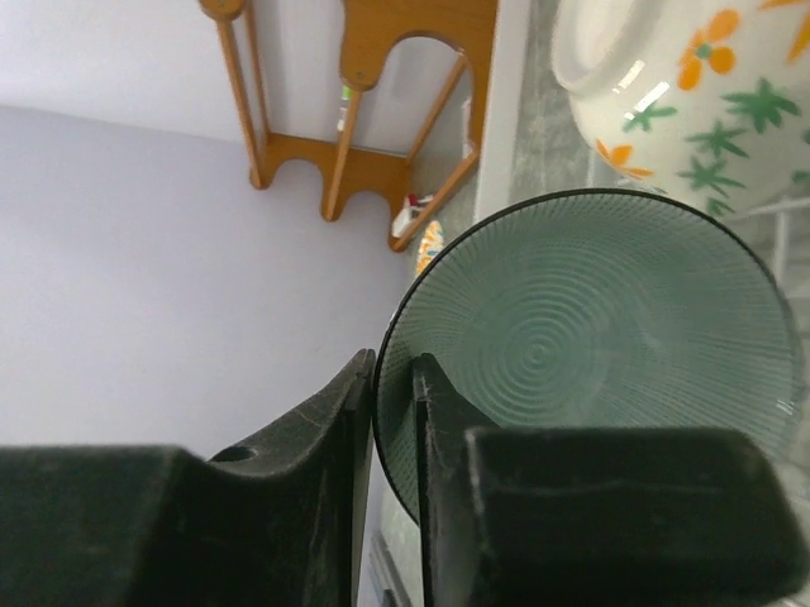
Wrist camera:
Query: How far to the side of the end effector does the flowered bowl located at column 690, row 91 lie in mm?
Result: 76 millimeters to the right
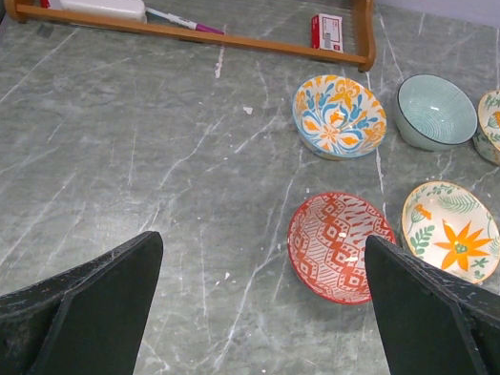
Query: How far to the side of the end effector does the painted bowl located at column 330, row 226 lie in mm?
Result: 72 millimeters to the right
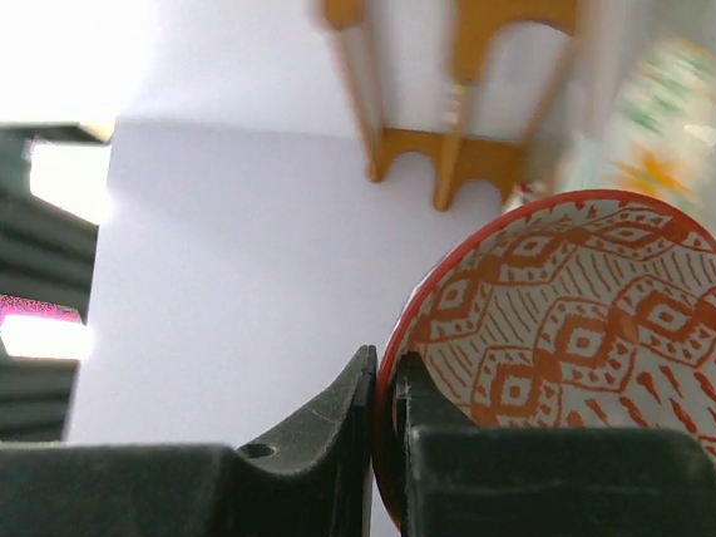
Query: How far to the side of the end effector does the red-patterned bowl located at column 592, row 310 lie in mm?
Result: 73 millimeters to the right
